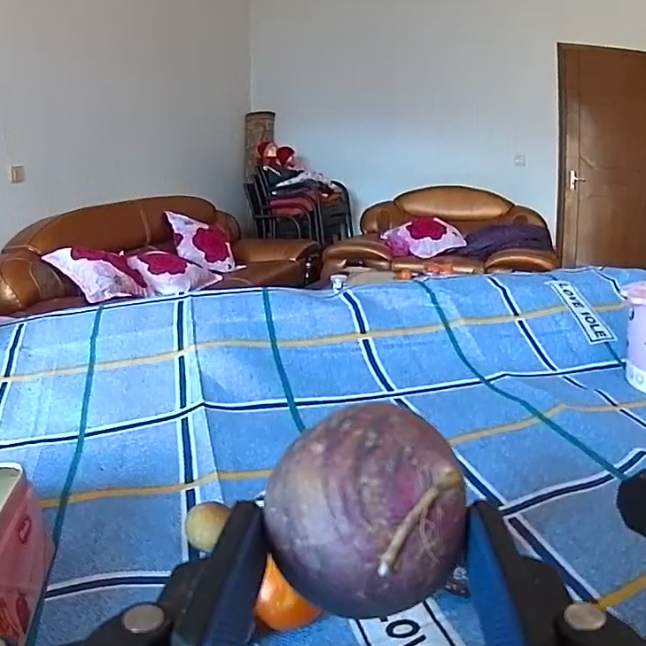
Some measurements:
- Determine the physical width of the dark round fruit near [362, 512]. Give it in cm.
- about 4.1 centimeters
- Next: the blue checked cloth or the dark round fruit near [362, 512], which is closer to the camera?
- the dark round fruit
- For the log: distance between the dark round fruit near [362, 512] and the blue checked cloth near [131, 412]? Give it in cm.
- about 31.3 centimeters
